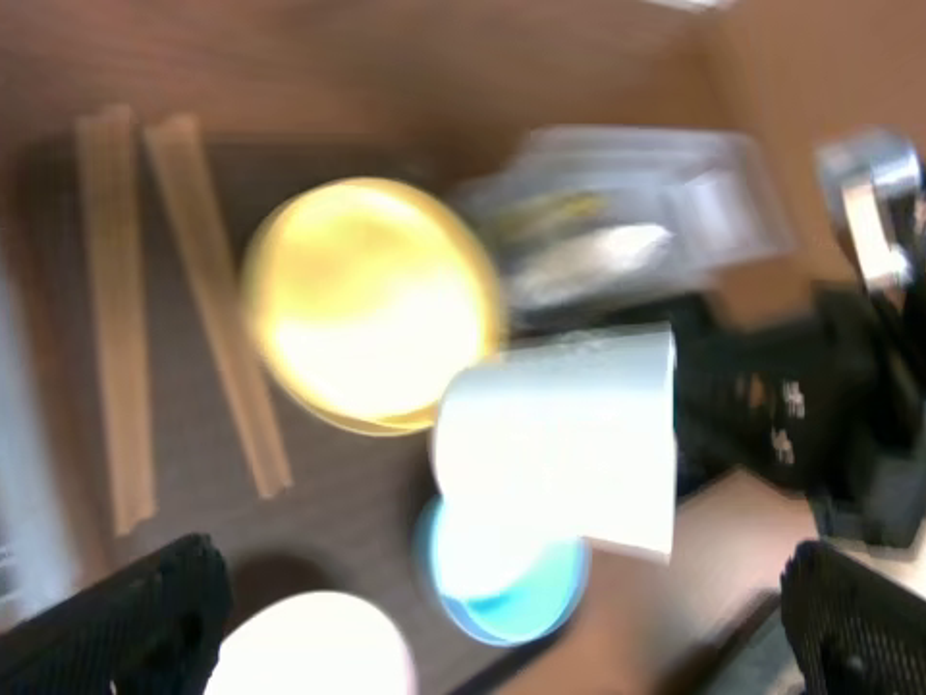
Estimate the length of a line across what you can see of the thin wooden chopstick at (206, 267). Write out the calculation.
Physical size ≈ 25.6 cm
Endpoints: (167, 120), (269, 497)
Size in pixels = sqrt((269 - 167)^2 + (497 - 120)^2) = 391 px
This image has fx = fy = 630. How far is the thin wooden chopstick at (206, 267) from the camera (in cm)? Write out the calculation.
Depth = focal length * physical size / size in pixels = 630 * 25.6 / 391 = 41.2 cm
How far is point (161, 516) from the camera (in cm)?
34.8
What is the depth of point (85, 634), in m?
0.07
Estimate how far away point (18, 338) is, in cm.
32.7
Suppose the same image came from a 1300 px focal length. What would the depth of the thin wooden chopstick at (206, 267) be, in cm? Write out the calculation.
Depth = focal length * physical size / size in pixels = 1300 * 25.6 / 391 = 85.1 cm
